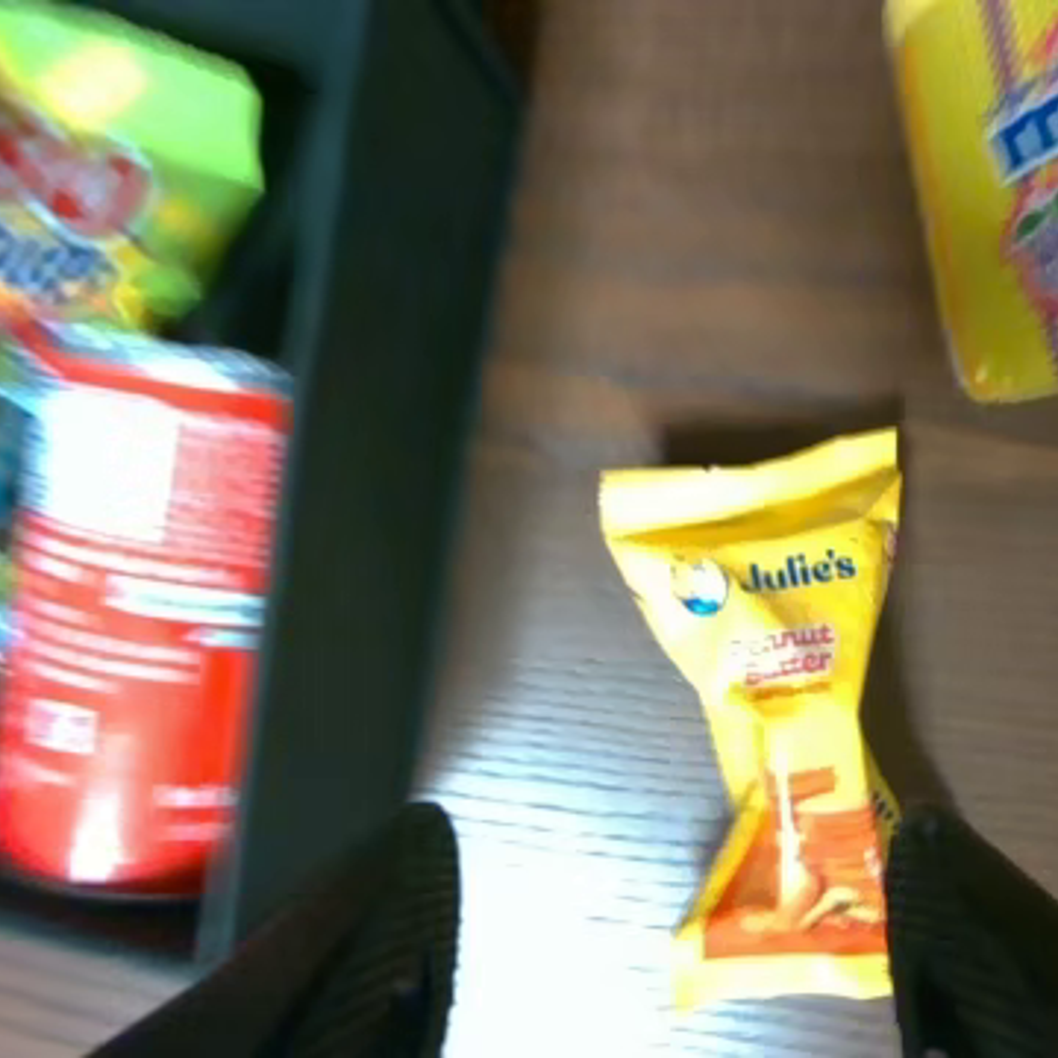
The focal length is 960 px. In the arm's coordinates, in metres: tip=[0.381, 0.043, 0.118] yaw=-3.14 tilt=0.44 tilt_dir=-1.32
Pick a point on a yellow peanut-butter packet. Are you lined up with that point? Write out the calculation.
Yellow peanut-butter packet: at (780, 706)
Going straight down, the gripper lands at: (722, 687)
Offset right in the picture: about 0.012 m
Offset up in the picture: about -0.004 m
Picture right, in the arm's axes = (cos(yaw), sin(yaw)) = (cos(-3.14), sin(-3.14)) = (-1.000, -0.002)
Picture up, in the arm's axes = (-sin(yaw), cos(yaw)) = (0.002, -1.000)
Move = offset right * picture right + offset up * picture up = 0.012 * (-1.000, -0.002) + (-0.004) * (0.002, -1.000) = (-0.012, 0.004) m
New position = tip + move = (0.381, 0.043) + (-0.012, 0.004) = (0.369, 0.047) m
Distance to move = sqrt((-0.012)^2 + 0.004^2) = 0.013 m
Lined up (within 0.02 m)? 0.013 < 0.02, so yes
